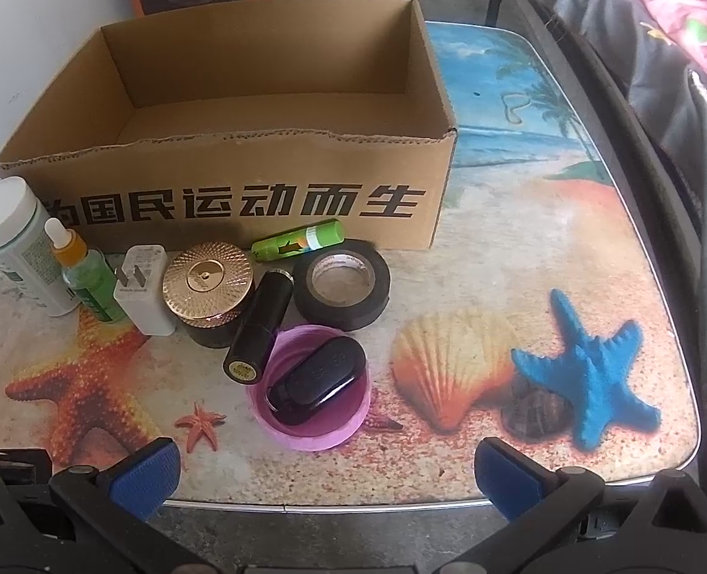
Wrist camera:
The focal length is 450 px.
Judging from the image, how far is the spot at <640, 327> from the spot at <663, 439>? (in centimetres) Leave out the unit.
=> 9
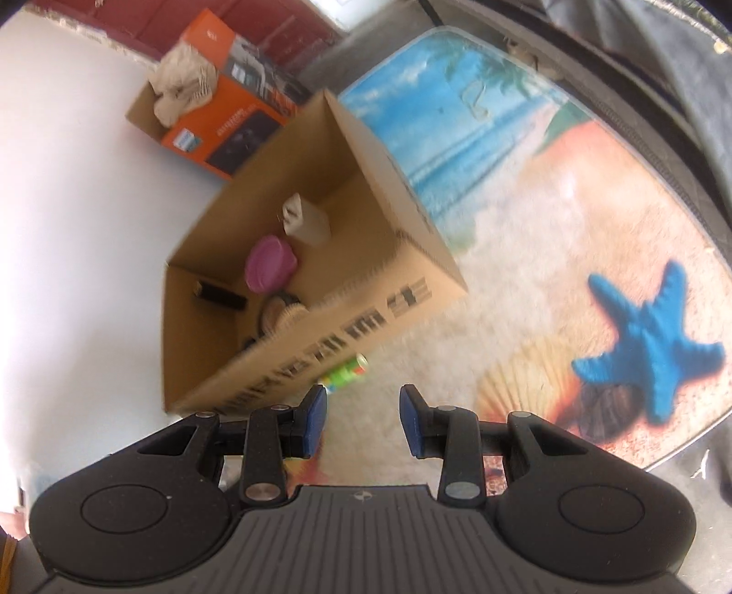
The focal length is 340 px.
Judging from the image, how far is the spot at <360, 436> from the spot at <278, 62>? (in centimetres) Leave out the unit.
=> 197
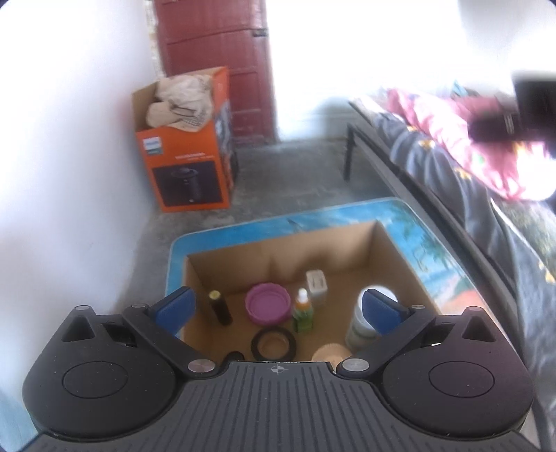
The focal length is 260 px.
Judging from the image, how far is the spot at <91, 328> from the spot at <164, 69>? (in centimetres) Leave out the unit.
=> 194
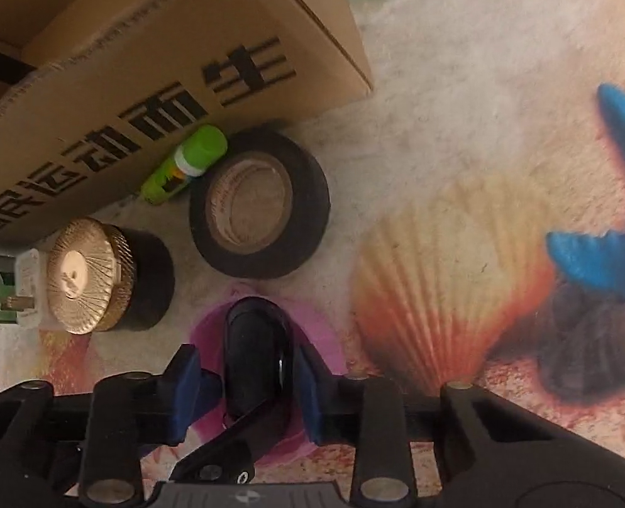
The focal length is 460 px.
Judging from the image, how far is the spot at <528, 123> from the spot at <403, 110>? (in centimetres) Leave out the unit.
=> 5
